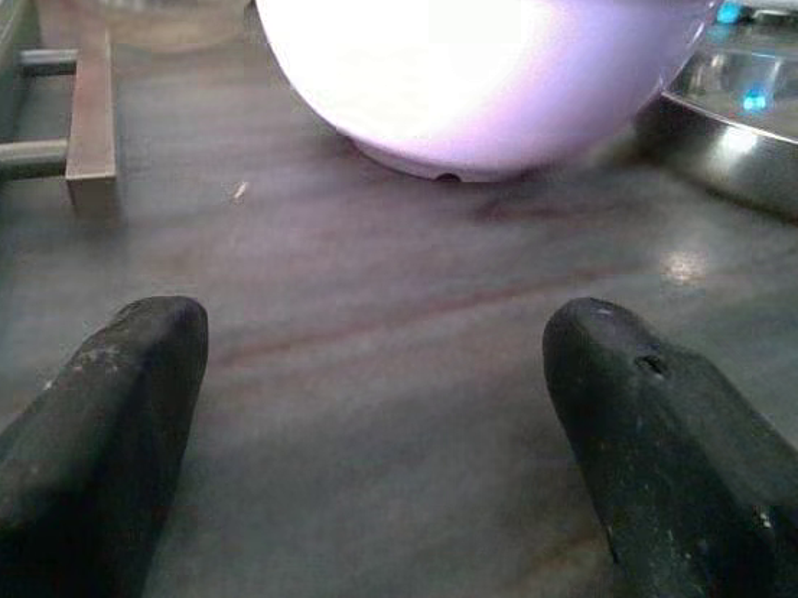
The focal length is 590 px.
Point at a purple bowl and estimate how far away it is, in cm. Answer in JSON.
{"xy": [482, 52], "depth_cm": 13.3}
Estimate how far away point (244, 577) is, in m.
0.076
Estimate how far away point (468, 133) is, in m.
0.153
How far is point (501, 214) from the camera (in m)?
0.162
